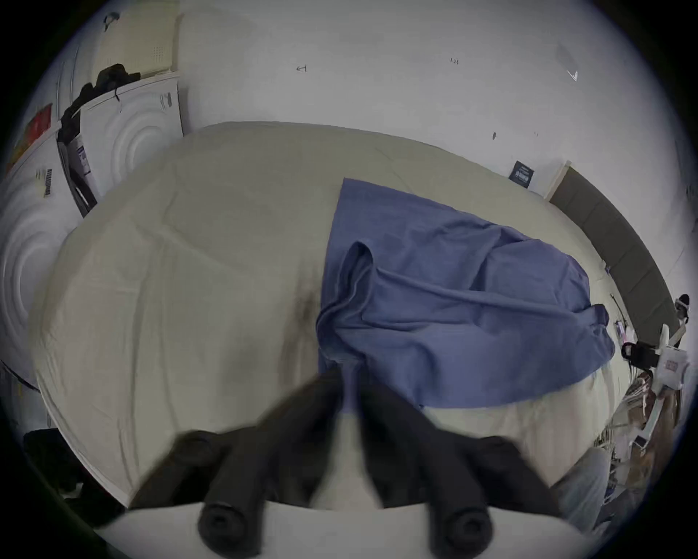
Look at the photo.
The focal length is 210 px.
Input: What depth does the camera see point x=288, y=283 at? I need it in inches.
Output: 7.9 inches
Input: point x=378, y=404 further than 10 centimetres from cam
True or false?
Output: false
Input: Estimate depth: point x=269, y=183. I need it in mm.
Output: 313 millimetres
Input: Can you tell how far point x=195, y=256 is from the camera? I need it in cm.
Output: 19.9 centimetres
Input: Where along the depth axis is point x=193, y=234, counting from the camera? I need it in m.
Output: 0.219 metres
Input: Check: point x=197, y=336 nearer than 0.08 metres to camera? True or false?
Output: false
